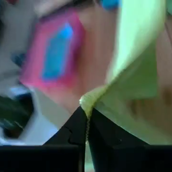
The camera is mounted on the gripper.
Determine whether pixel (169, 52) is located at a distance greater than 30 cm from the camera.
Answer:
Yes.
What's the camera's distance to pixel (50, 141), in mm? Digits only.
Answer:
60
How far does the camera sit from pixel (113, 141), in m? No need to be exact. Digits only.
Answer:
0.06
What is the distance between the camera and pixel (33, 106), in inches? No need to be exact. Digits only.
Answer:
14
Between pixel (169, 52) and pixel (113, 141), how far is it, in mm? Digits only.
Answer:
361
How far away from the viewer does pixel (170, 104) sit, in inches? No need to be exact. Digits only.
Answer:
13
